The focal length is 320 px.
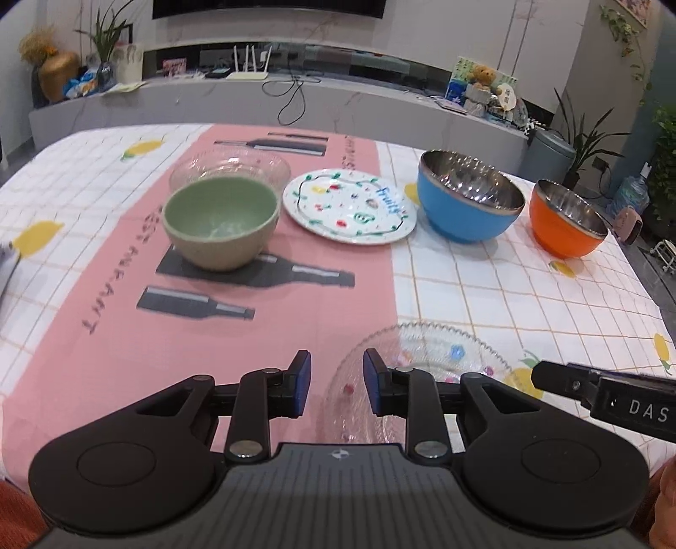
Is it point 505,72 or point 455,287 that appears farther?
point 505,72

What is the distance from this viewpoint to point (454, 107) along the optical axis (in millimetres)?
1349

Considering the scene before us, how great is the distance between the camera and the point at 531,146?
1.252 meters

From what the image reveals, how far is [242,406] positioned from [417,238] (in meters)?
0.283

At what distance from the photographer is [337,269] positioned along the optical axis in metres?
0.274

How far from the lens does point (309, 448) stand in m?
0.060

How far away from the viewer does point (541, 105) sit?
1347mm

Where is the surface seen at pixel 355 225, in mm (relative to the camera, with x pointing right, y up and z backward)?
(19, 57, -314)

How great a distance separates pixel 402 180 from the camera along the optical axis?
0.412 m

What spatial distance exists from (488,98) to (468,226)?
1.485 meters

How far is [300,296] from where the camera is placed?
0.810 feet

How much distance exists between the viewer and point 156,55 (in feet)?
4.076

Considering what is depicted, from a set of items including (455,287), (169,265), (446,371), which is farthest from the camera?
(455,287)

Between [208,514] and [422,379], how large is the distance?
73 mm

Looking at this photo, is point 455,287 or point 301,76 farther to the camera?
point 301,76

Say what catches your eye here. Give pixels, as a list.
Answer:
- glass plate [439,359]

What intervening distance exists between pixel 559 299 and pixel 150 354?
0.402 meters

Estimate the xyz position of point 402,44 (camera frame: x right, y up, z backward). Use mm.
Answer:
(337, 1209, -1239)
